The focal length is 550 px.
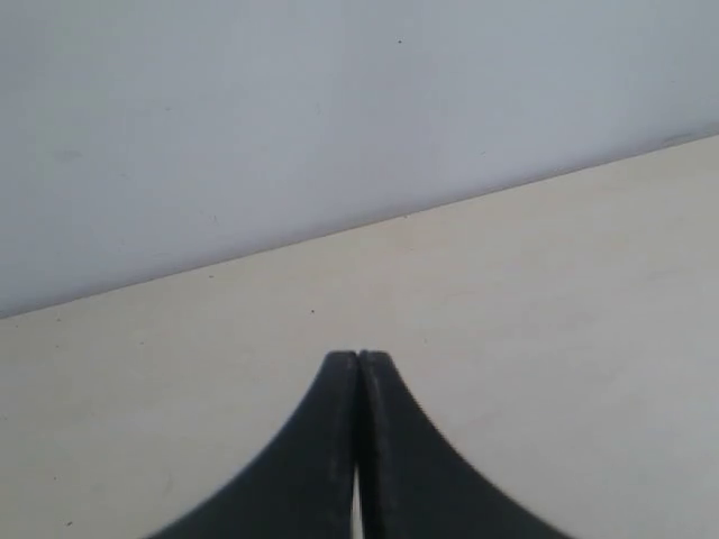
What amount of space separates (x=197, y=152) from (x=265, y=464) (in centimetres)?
35.8

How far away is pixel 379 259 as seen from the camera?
47.6 cm

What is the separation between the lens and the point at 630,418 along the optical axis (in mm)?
373

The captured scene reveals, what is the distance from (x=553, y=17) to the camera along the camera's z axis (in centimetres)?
44.0

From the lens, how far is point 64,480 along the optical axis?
0.344m

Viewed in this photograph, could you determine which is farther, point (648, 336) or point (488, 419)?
point (648, 336)

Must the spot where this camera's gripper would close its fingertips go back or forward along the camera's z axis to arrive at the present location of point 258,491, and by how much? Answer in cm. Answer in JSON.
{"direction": "back", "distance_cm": 5.2}

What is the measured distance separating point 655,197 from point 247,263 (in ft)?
1.287

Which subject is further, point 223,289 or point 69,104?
point 223,289

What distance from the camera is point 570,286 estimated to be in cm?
45.5

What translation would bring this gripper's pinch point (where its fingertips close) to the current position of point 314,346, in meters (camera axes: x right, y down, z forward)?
(-0.034, 0.044, 0.294)

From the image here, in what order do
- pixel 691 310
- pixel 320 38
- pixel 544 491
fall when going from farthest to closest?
1. pixel 691 310
2. pixel 320 38
3. pixel 544 491

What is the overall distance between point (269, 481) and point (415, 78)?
1.309 feet

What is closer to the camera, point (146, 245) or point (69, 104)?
point (69, 104)

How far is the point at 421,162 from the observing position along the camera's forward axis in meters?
0.496

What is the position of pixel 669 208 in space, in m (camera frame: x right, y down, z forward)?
(0.294, -0.034, 0.528)

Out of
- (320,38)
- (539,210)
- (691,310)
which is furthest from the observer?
(539,210)

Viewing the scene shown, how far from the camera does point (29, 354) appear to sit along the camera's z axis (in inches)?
16.12

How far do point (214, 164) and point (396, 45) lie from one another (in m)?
0.161

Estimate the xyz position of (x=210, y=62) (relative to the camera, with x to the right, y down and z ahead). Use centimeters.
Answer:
(-9.6, -11.9, 36.4)

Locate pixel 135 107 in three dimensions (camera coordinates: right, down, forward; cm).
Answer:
(-14.5, -9.0, 36.4)

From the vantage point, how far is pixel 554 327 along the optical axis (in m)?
0.426

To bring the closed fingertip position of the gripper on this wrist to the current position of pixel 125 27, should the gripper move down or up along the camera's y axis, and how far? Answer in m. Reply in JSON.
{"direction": "up", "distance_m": 0.161}

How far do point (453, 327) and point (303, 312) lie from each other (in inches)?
4.60

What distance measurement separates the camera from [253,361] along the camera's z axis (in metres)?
0.404

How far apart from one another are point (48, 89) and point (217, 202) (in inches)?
5.59

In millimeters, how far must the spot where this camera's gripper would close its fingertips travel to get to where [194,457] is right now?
276
